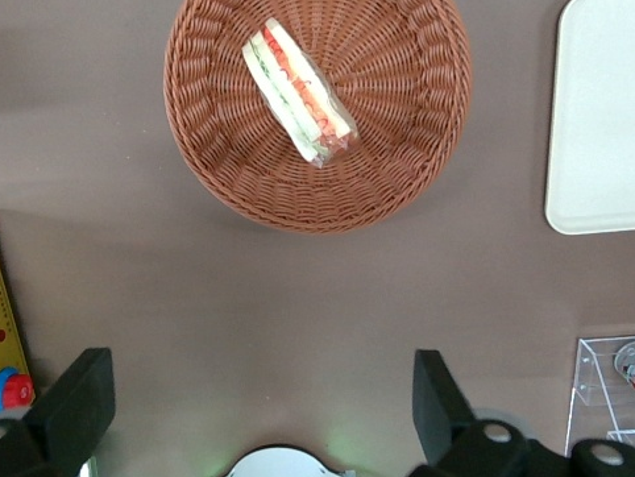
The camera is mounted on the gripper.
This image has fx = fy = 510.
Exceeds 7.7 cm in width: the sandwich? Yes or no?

no

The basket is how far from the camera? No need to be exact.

50 cm

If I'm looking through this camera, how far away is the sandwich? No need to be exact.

45 cm

